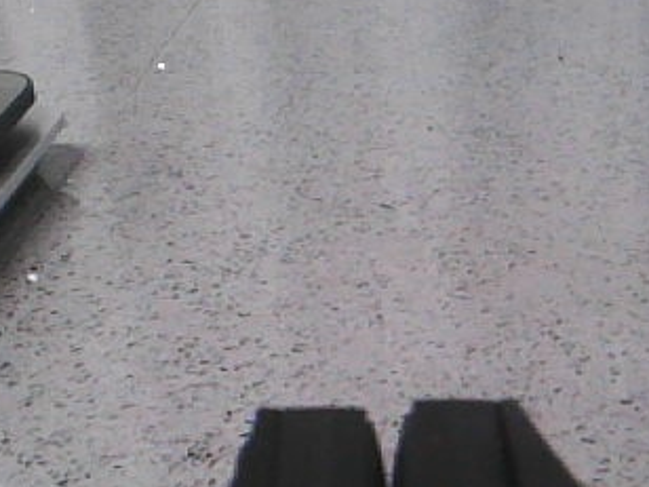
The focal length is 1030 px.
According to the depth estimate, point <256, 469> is 10 cm from the camera.
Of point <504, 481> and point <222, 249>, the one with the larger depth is point <222, 249>.
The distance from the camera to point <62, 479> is 25 cm.
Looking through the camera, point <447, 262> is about 32 cm away.
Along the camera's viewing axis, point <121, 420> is 27 cm out.
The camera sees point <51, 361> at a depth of 29 cm.
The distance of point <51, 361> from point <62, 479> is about 5 cm.
